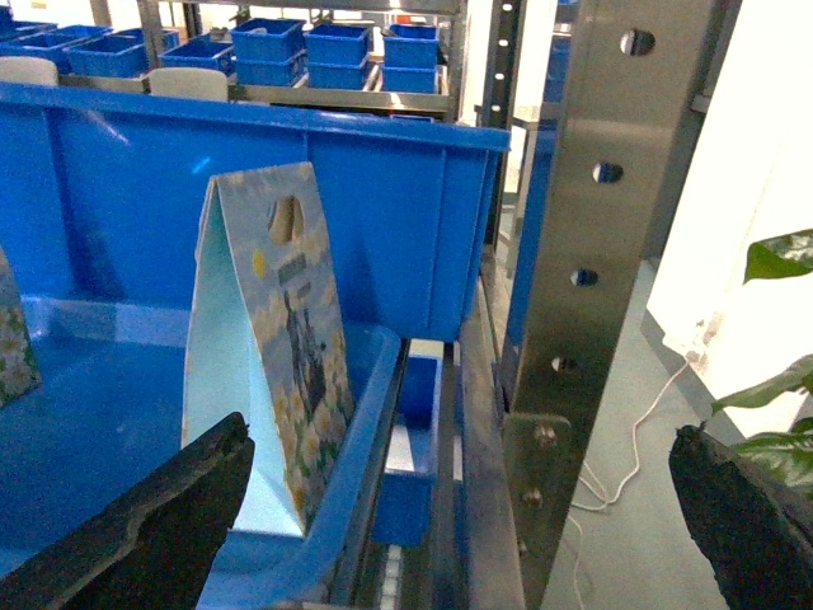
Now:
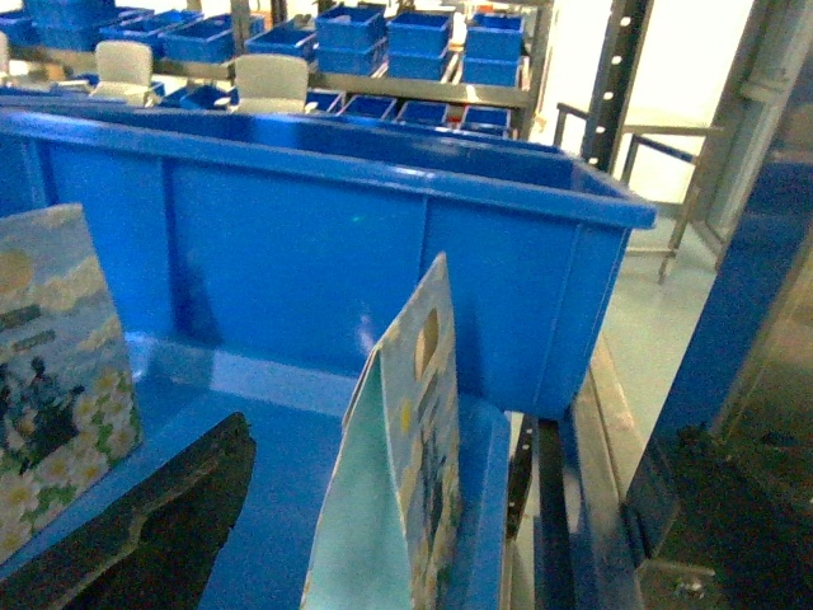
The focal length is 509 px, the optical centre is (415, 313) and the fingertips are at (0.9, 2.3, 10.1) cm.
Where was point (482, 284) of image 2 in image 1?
[365, 214]
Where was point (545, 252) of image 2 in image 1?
[418, 179]
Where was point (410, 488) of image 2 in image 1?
[269, 331]
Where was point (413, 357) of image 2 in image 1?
[269, 220]
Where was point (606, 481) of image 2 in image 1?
[484, 373]
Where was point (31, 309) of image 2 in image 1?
out of view
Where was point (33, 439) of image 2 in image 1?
out of view
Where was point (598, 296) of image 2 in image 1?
[472, 218]
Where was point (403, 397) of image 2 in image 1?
[252, 242]
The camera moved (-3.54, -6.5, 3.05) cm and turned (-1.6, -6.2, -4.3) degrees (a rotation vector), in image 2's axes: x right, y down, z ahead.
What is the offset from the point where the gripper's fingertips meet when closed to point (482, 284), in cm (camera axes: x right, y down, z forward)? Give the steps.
In image 1: (365, 214)
Lens distortion: small
Without the rotation = (365, 214) rotated by (1.6, 6.2, 4.3) degrees = (428, 198)
Disparity in y = 198 - 284 = -86 px
Pixels from centre = 198 - 313 = -115 px
Depth = (focal length · move down - pixels from centre · move ahead) / disparity = (509 · (-6.5) - (-115) · 3.05) / (-86) = (-3308.5 - (-350.75)) / (-86) = -2957.75 / (-86) = 34.4 cm
Right of the camera = (x - centre x) · depth / focal length = (482 - 415) · 34.4 / 509 = 4.5 cm
Down from the camera = (y - centre y) · depth / focal length = (284 - 313) · 34.4 / 509 = -2.0 cm
From the fingertips = (right, down, depth) - fingertips = (4.5, -2.0, 34.4) - (0.9, 2.3, 10.1) = (3.6, -4.3, 24.3) cm
Is that point where the fingertips would close? no
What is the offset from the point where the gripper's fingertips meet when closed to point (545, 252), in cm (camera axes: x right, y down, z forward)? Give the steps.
In image 1: (418, 179)
Lens distortion: small
Without the rotation = (418, 179) rotated by (1.6, 6.2, 4.3) degrees = (484, 165)
Disparity in y = 165 - 252 = -87 px
Pixels from centre = 165 - 313 = -148 px
Depth = (focal length · move down - pixels from centre · move ahead) / disparity = (509 · (-6.5) - (-148) · 3.05) / (-87) = (-3308.5 - (-451.4)) / (-87) = -2857.1 / (-87) = 32.8 cm
Right of the camera = (x - centre x) · depth / focal length = (545 - 415) · 32.8 / 509 = 8.4 cm
Down from the camera = (y - centre y) · depth / focal length = (252 - 313) · 32.8 / 509 = -3.9 cm
From the fingertips = (right, down, depth) - fingertips = (8.4, -3.9, 32.8) - (0.9, 2.3, 10.1) = (7.5, -6.2, 22.7) cm
Is that point where the fingertips would close? no
